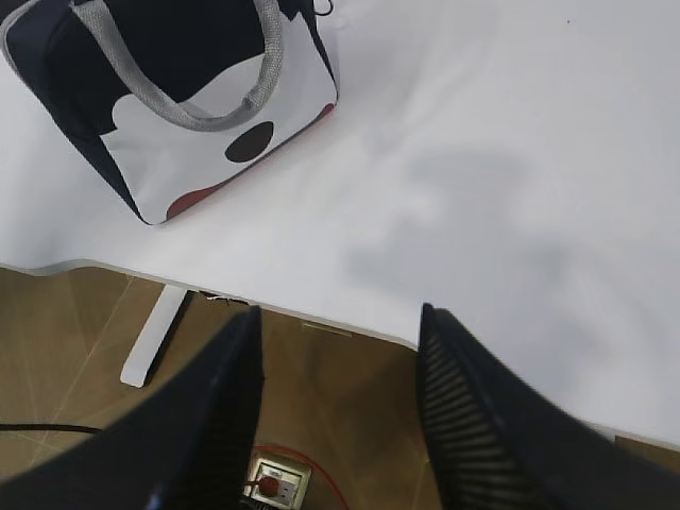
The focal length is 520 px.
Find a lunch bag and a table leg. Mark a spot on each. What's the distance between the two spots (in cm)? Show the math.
Lunch bag: at (182, 101), depth ≈ 40.8 cm
Table leg: at (150, 340), depth ≈ 130.6 cm
Gap across the image ≈ 50.9 cm
Depth gap = 130.6 − 40.8 = 89.8 cm
Distance = √(gap across the image² + depth gap²) = √(50.9² + 89.8²) = 103.2 cm
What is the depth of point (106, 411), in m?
1.254
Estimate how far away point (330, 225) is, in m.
0.479
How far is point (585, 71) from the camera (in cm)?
53.3
